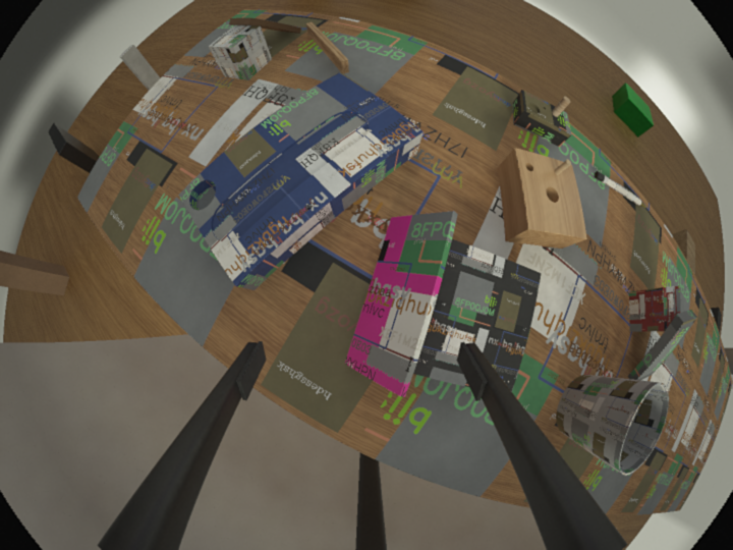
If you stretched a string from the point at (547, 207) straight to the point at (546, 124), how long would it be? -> Around 14.2 cm.
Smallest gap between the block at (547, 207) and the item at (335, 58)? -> Around 22.7 cm.
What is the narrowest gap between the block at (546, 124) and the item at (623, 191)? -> Around 6.9 cm.
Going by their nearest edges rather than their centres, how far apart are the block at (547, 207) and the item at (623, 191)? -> Around 9.8 cm.
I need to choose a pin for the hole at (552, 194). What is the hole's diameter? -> Around 1.7 cm.
